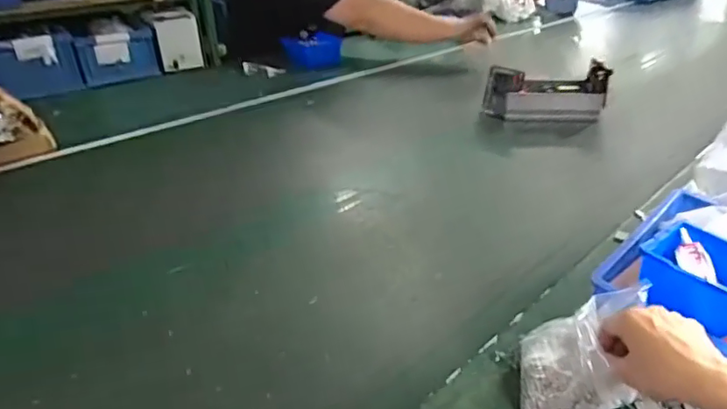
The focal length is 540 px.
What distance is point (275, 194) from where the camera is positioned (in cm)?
129.8

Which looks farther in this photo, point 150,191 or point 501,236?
point 501,236

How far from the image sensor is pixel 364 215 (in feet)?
4.334

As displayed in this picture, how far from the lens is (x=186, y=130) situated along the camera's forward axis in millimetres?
1173

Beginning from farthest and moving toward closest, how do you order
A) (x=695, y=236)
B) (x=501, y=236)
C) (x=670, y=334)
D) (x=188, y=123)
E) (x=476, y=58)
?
(x=476, y=58) → (x=501, y=236) → (x=188, y=123) → (x=695, y=236) → (x=670, y=334)

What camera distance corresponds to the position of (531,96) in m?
1.153

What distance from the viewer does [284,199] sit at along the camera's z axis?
1.307 m

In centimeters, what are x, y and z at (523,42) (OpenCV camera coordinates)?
(69.6, -70.2, 226.7)

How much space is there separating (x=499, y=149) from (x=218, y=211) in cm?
64.7

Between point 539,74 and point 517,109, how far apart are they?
4.241ft

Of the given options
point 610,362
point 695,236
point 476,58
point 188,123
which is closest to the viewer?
point 610,362

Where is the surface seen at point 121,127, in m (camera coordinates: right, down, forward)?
(-0.472, -0.153, 1.161)

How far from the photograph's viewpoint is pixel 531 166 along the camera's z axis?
4.019 ft

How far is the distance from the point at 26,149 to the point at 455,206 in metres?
0.853

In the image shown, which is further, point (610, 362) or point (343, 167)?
point (343, 167)

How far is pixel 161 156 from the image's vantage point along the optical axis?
45.10 inches

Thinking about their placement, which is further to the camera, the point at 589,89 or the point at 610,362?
the point at 589,89

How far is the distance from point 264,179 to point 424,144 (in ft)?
1.252

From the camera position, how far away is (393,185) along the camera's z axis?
1343 millimetres

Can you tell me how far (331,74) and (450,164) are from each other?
1.222 feet

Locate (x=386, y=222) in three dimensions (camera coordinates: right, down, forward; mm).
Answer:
(63, 43, 1335)

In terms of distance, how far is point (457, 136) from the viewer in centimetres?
127.5

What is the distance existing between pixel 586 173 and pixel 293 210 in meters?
0.691
